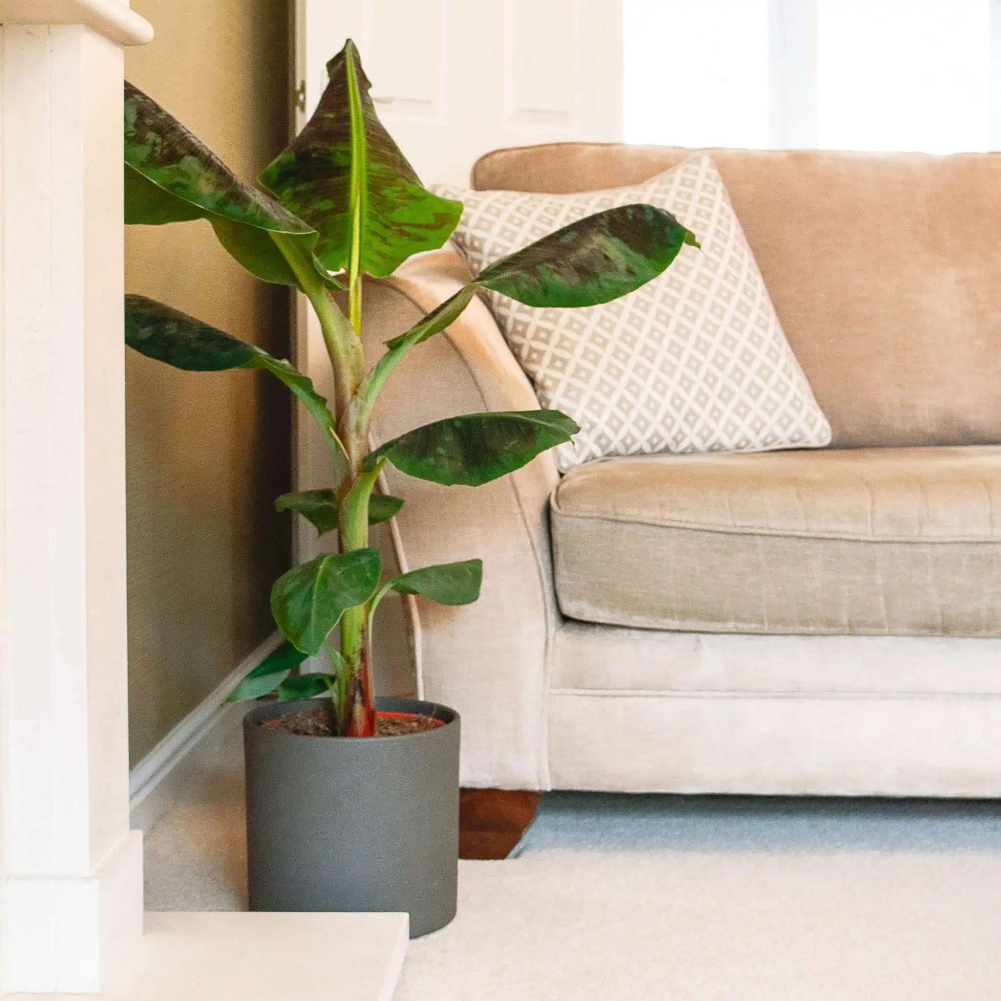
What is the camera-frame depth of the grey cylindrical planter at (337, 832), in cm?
323.0
